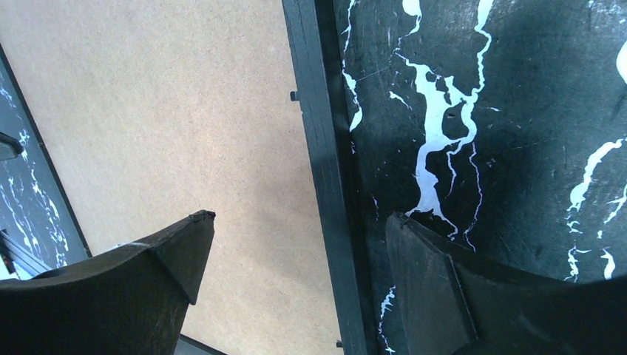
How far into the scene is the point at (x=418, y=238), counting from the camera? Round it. The point at (x=418, y=238) sits 11 centimeters from the camera.
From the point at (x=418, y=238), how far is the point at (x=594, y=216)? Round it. The estimated distance from the point at (x=594, y=216) to the point at (x=418, y=238) is 6 centimeters.
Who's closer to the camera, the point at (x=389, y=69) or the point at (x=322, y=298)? Depth-wise, of the point at (x=389, y=69) and the point at (x=322, y=298), the nearer is the point at (x=389, y=69).
